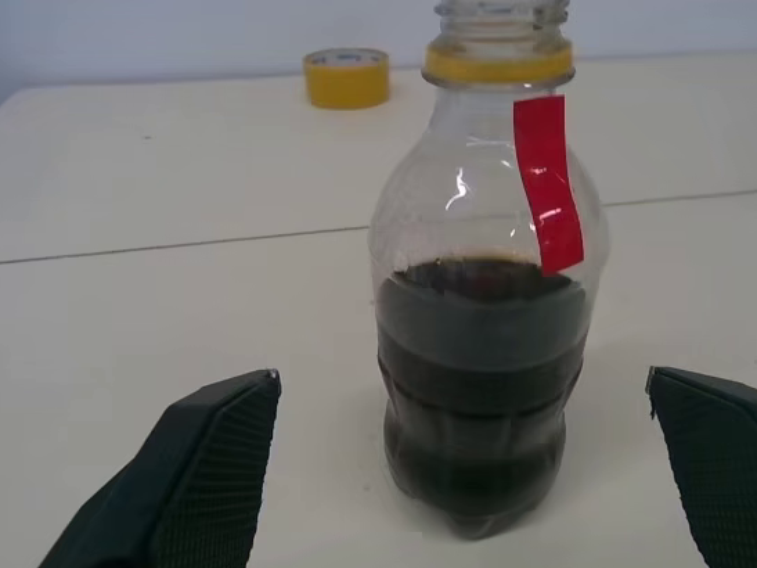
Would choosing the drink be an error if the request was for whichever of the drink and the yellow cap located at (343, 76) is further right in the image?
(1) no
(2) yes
1

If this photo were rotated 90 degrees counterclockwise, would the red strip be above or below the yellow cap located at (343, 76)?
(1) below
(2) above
2

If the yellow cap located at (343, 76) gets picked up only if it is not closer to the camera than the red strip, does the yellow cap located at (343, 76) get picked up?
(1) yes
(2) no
1

